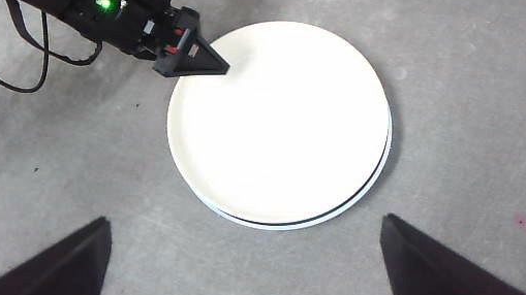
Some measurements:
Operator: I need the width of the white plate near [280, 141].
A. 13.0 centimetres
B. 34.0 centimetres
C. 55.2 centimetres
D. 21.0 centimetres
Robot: D
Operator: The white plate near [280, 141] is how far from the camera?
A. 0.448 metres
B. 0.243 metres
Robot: A
